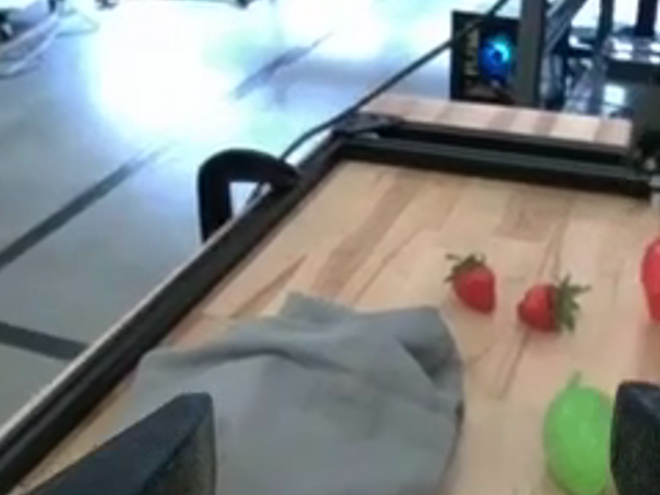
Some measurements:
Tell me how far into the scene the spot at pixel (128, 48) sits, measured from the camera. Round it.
14 ft from the camera.
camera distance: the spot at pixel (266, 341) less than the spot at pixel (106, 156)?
Yes
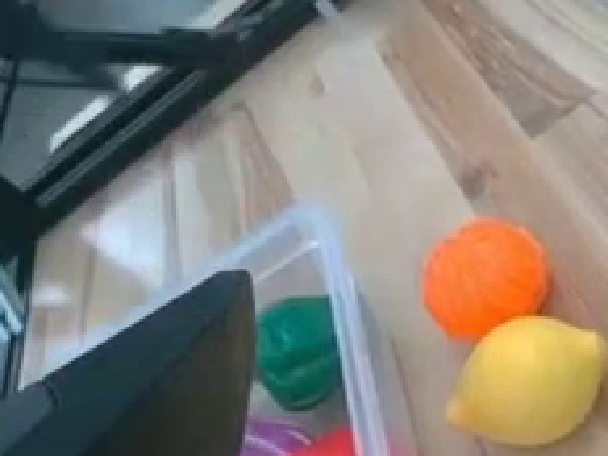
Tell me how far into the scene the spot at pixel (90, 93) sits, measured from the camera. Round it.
3 ft from the camera.
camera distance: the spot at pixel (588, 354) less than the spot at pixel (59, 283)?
Yes
